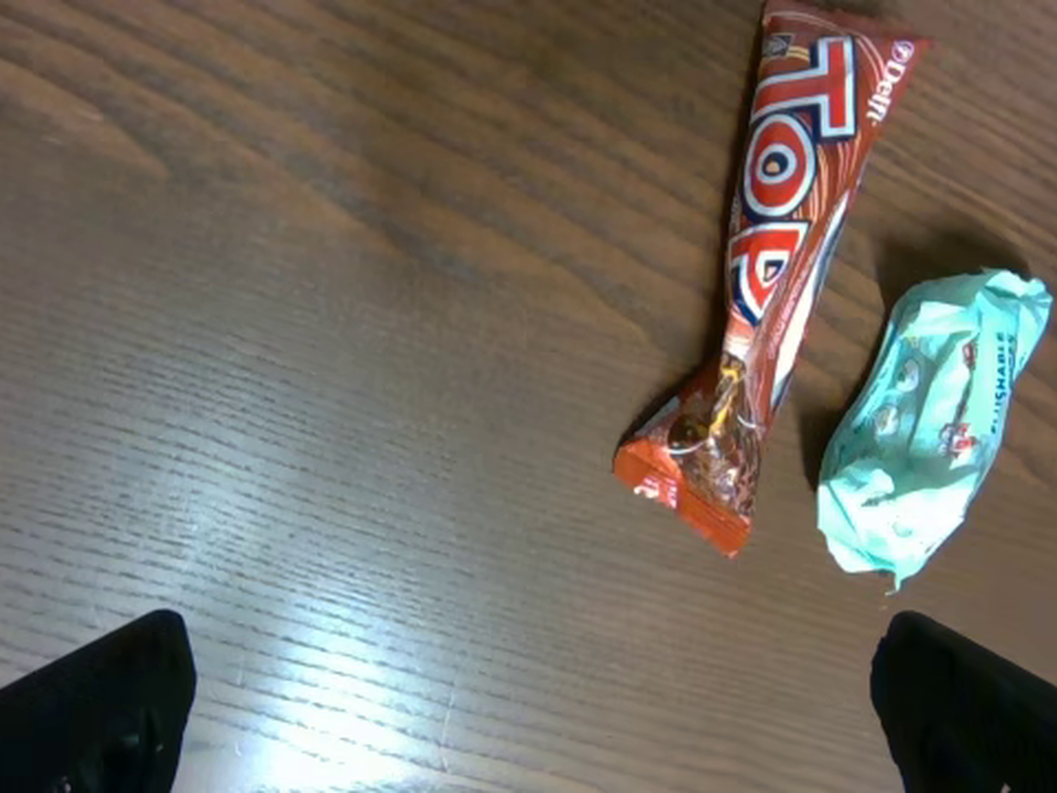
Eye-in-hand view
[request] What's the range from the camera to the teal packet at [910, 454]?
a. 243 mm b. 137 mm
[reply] a. 243 mm
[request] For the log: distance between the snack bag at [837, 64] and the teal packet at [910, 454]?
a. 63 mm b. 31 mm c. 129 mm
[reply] c. 129 mm
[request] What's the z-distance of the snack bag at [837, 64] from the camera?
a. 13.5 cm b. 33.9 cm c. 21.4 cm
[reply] c. 21.4 cm
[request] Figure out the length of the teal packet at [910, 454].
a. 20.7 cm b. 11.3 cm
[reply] b. 11.3 cm
